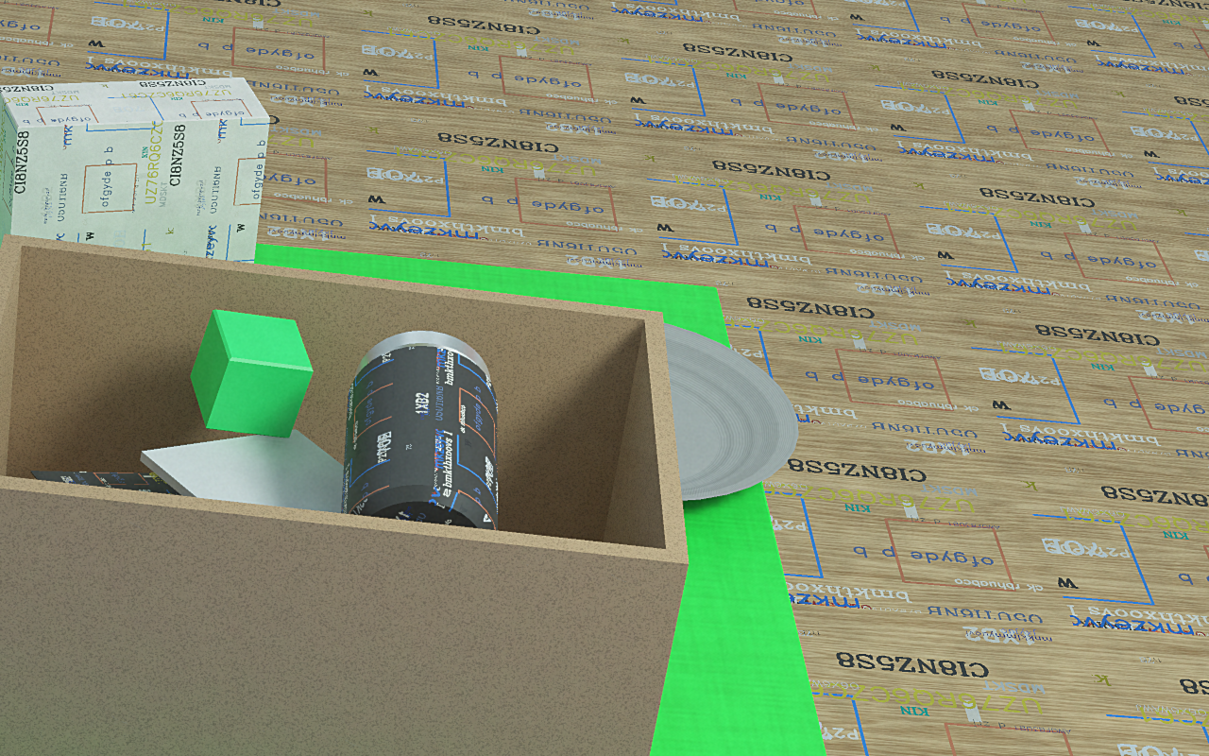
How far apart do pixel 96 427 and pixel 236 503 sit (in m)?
0.28

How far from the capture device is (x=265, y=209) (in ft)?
12.17

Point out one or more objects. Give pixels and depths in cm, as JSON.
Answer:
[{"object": "jar", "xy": [422, 434], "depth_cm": 160.4}]

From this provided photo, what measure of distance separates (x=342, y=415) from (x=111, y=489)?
11.04 inches

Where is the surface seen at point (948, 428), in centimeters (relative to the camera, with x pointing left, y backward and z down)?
(-39.4, -351.2, 5.8)

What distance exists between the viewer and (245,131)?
197.8cm

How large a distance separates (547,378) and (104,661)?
1.120 feet

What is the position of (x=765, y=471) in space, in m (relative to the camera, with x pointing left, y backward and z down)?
(-0.107, -2.032, 0.062)

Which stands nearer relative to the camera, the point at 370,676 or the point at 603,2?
the point at 370,676

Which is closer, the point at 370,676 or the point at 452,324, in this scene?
the point at 370,676

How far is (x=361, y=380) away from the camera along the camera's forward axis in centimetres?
166.5

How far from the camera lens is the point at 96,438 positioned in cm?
180.4

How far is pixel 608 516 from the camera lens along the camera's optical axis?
1.84 metres

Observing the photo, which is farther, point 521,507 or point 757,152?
point 757,152

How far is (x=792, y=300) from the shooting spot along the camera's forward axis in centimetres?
371.7

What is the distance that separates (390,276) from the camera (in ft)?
7.31

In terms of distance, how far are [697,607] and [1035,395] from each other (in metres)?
1.75

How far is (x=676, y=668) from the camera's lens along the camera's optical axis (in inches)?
73.37
